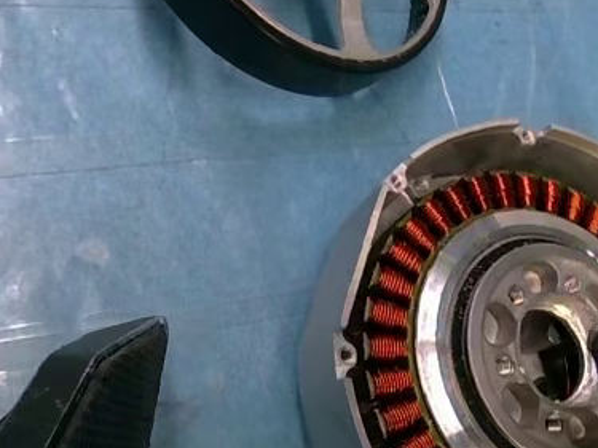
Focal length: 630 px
The depth of the spot at (59, 244) is 12.1 cm.
The distance between the lens and the spot at (295, 318) is 13.2 cm.
The distance between the lens and the spot at (370, 177) is 15.1 cm.
The distance from the camera to the spot at (448, 195) comes out to 12.1 cm.
The camera sees the spot at (463, 255) at a depth of 11.8 cm.
Seen from the camera, the spot at (582, 239) lies at a depth of 12.3 cm.
